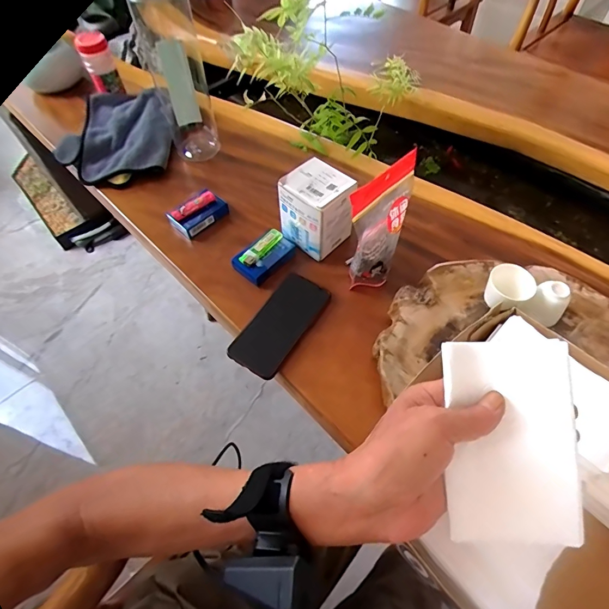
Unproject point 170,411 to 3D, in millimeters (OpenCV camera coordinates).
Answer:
(-428, 342, 1222)

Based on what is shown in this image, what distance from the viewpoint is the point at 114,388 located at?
1.26 metres

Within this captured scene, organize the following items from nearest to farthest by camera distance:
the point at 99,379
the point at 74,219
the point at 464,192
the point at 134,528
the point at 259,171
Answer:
1. the point at 134,528
2. the point at 259,171
3. the point at 464,192
4. the point at 99,379
5. the point at 74,219

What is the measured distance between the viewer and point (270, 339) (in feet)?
1.73

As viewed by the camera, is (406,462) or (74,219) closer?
(406,462)

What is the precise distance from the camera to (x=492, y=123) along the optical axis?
0.82 metres

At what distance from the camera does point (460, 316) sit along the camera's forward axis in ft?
1.66

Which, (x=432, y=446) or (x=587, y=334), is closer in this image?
(x=432, y=446)

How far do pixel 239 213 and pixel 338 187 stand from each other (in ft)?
0.70

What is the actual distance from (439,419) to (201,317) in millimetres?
1252

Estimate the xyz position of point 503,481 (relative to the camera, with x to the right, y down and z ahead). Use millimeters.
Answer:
(142, 127, 274)

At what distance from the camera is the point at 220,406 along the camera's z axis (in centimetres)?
124.9

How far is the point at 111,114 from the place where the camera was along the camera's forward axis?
78.1 cm

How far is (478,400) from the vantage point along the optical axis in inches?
11.34

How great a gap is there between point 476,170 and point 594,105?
0.25 metres

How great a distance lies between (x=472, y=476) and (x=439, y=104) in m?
0.80

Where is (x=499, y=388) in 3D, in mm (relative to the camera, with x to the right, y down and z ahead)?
(147, 64, 289)

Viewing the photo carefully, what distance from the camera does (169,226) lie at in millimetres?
661

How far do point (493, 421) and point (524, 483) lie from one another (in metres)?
0.05

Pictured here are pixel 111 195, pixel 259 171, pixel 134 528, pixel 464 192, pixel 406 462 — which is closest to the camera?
pixel 406 462

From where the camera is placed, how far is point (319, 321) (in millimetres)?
550

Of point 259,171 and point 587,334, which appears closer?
point 587,334

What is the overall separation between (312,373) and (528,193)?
0.70 m
